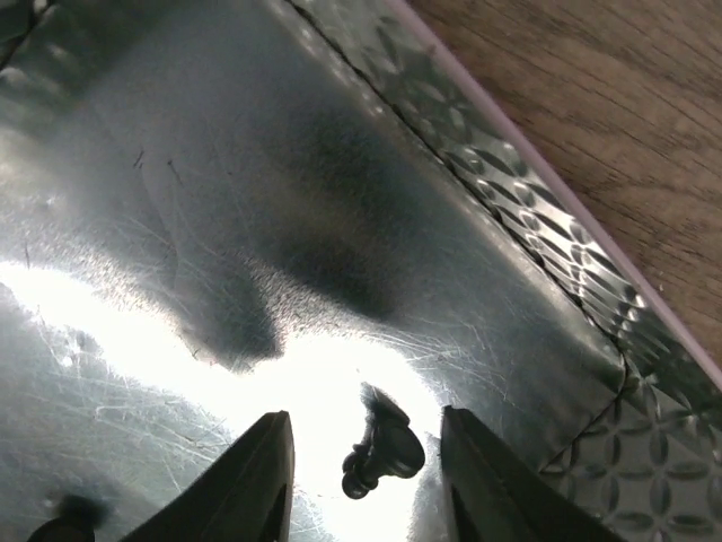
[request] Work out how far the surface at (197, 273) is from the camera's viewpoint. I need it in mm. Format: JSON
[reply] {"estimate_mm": 107}
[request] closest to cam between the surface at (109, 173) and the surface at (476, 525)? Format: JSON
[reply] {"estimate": "surface at (476, 525)"}
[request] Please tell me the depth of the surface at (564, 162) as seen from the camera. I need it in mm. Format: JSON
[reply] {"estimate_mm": 115}
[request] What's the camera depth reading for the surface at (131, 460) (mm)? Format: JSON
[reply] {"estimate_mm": 117}
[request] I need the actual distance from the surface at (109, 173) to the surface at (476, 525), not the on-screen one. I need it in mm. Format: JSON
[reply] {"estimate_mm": 104}
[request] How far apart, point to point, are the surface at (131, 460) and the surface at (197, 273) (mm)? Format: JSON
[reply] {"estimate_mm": 56}
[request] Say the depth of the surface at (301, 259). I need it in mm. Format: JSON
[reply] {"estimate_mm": 109}
